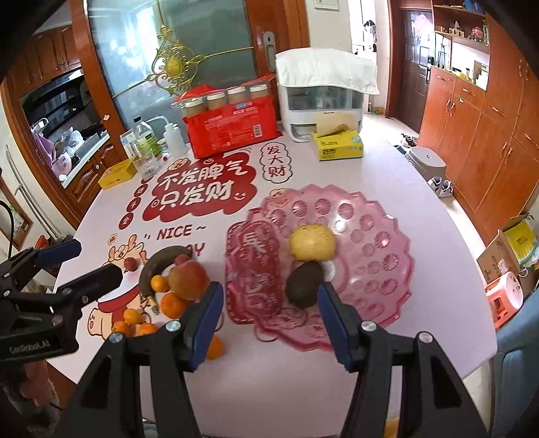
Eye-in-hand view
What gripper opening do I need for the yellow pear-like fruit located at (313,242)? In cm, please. That'd be about 7.2 cm.
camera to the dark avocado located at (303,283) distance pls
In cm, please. The depth is 26.7 cm.
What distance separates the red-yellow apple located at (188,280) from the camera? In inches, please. It's about 11.4 in away.
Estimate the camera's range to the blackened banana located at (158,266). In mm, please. Roughly 354 mm.
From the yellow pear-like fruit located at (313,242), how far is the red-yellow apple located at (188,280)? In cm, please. approx 19.6 cm
